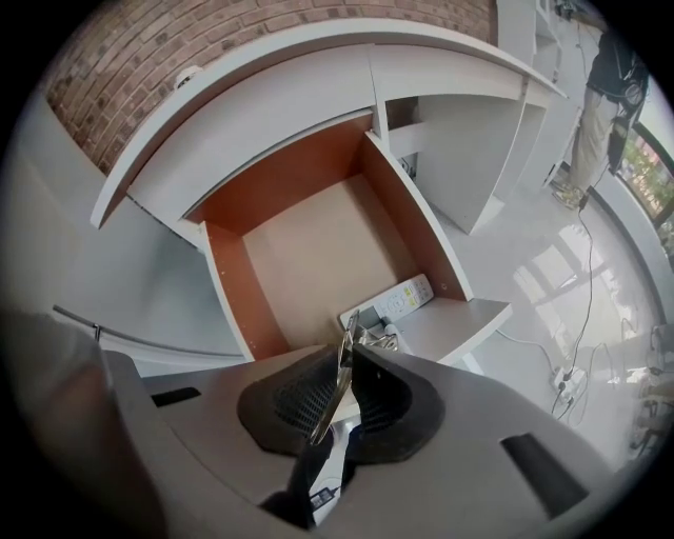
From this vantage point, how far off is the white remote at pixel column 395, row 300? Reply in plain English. The estimated depth of the white remote at pixel column 395, row 300 from the camera is 0.242 m.
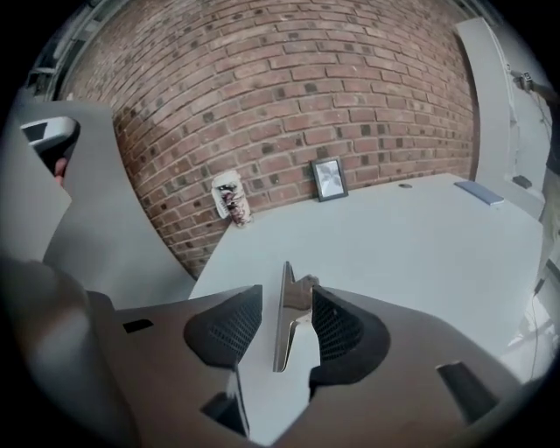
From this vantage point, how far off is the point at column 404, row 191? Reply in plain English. The estimated depth of the point at column 404, row 191 from the camera is 0.392 m.
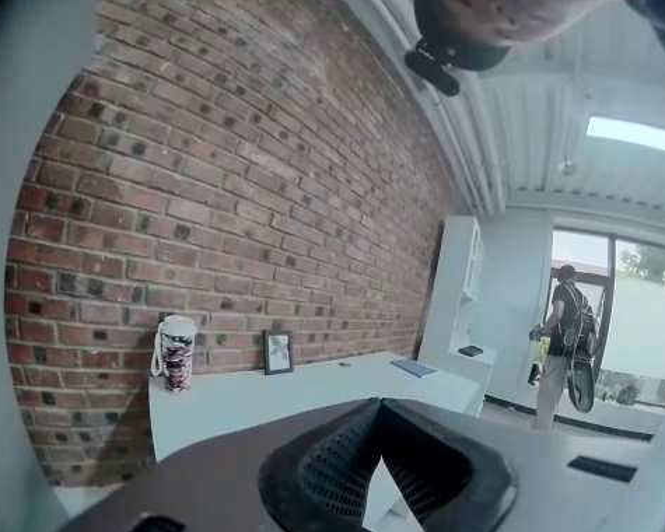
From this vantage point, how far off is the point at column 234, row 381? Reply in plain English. The estimated depth of the point at column 234, row 381 from the camera is 0.581 m.
